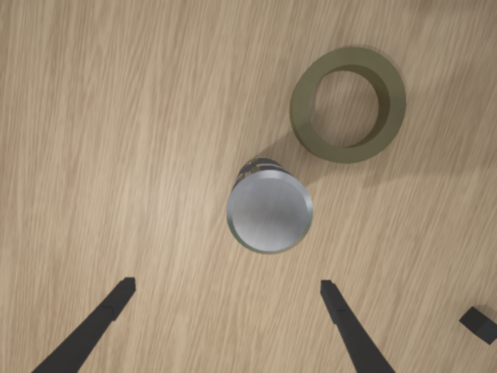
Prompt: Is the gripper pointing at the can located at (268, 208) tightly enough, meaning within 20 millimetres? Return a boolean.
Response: False

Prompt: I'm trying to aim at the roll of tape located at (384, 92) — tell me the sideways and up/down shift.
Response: 141 millimetres to the right, 119 millimetres up.

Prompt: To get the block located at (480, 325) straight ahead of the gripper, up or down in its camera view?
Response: Down.

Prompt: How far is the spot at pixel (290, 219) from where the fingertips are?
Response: 52 millimetres.

